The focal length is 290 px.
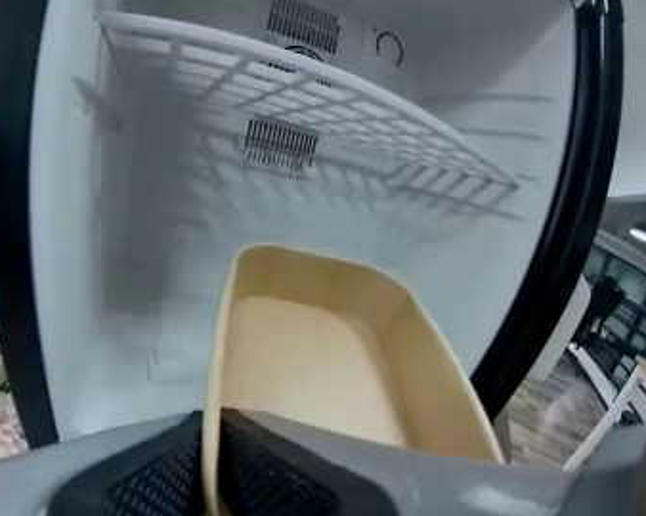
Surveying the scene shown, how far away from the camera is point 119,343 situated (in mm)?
178

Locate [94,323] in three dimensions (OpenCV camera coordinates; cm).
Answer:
(-15.5, 4.7, 15.5)

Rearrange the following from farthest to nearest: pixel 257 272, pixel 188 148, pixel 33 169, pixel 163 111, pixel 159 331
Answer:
pixel 188 148 > pixel 163 111 > pixel 159 331 > pixel 257 272 > pixel 33 169

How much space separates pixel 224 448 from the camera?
0.089 meters

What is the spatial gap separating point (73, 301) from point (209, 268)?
0.715ft

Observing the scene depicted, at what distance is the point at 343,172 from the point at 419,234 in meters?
0.124

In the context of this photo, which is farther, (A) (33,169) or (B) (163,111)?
(B) (163,111)

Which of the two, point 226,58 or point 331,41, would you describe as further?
point 331,41

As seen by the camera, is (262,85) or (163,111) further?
(163,111)

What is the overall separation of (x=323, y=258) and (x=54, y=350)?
15.9 centimetres

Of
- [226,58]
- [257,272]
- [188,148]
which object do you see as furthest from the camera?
[188,148]

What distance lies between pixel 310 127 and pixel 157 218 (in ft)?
0.656

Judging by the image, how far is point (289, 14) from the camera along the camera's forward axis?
0.898 ft

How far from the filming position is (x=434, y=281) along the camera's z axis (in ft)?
1.192

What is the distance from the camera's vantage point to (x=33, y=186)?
2.49 inches

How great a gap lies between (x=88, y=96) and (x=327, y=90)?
13.1cm

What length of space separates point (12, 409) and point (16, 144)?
6.18 inches

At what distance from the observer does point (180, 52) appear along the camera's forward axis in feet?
0.384

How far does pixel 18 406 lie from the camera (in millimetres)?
79

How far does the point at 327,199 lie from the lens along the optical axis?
386 millimetres

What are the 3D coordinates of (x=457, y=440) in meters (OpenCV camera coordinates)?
(0.078, 0.094, 0.145)

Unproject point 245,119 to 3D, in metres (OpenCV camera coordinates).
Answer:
(-0.076, -0.153, 0.292)

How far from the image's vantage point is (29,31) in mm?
45
